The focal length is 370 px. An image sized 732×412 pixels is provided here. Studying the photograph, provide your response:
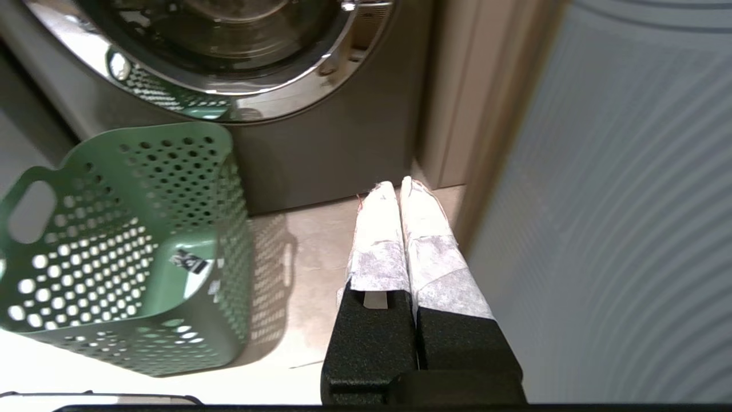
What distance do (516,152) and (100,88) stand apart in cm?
64.2

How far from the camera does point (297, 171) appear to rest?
81.3 centimetres

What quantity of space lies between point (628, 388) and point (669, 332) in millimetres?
77

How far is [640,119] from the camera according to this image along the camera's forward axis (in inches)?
9.98

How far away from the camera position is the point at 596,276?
31.7 cm

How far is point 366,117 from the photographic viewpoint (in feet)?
2.456

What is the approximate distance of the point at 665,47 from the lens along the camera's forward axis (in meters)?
0.230

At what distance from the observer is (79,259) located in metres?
0.608

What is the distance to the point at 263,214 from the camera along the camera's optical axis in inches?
35.89

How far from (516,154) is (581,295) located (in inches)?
6.31

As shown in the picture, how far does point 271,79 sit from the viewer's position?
2.084 feet

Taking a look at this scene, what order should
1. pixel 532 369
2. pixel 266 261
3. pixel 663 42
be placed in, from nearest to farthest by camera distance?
pixel 663 42
pixel 532 369
pixel 266 261

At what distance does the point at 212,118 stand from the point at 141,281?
379 mm

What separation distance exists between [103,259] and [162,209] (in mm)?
162

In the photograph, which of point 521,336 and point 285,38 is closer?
point 521,336

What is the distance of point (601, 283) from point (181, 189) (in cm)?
75.2

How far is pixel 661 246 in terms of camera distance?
25.2 centimetres

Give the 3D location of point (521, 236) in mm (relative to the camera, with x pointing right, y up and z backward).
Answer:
(179, -32, -420)

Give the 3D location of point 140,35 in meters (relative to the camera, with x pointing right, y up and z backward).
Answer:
(-0.337, 0.258, -0.544)

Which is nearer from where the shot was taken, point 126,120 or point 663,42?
point 663,42

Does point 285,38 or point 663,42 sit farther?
point 285,38

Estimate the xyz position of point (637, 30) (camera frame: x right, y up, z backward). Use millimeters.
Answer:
(186, 122, -247)

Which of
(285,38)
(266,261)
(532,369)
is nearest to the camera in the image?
(532,369)
